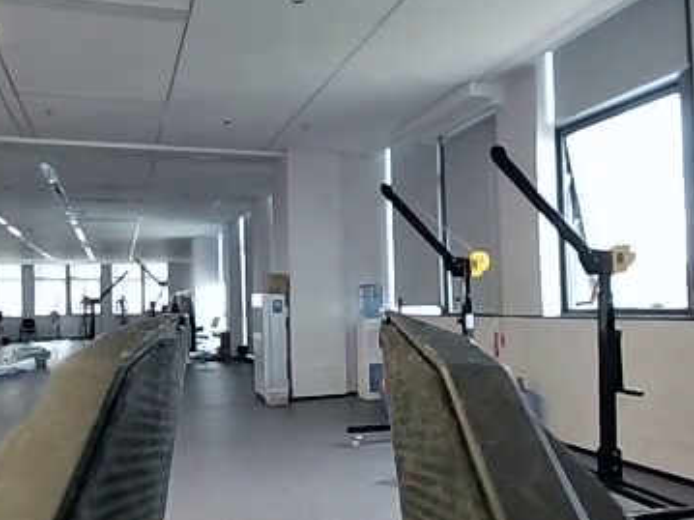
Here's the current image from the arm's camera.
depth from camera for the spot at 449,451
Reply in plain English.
Depth: 7.0 centimeters.
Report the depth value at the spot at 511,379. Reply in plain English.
7.4 centimeters.
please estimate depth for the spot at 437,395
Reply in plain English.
About 7.4 centimeters.
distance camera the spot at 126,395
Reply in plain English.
Around 7.0 centimeters.
